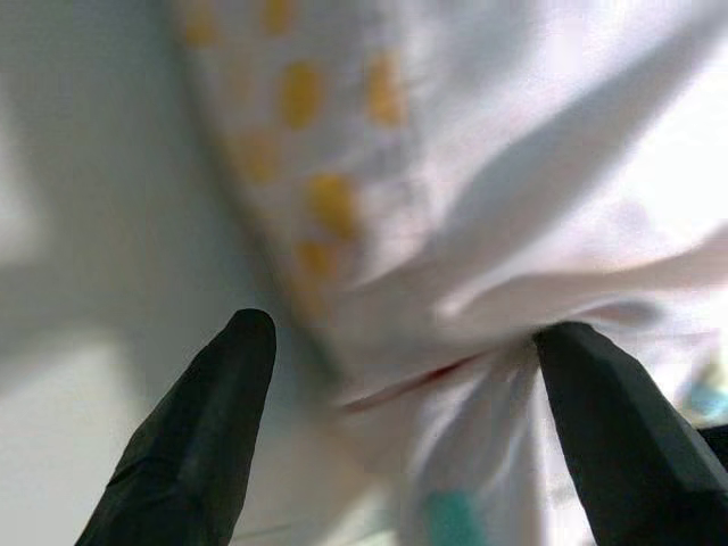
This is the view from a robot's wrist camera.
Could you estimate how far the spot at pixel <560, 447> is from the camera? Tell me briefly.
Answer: The z-distance from the camera to the spot at pixel <560, 447> is 9.5 cm.
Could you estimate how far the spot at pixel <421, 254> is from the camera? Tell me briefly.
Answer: The z-distance from the camera to the spot at pixel <421, 254> is 8.4 cm.
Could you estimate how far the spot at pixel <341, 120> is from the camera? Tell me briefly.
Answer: The z-distance from the camera to the spot at pixel <341, 120> is 7.7 cm.
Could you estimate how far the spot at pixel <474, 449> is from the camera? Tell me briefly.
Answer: The z-distance from the camera to the spot at pixel <474, 449> is 10.1 cm.
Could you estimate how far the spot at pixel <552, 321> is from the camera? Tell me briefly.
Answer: The z-distance from the camera to the spot at pixel <552, 321> is 9.1 cm.
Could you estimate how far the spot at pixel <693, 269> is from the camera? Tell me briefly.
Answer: The z-distance from the camera to the spot at pixel <693, 269> is 9.1 cm.
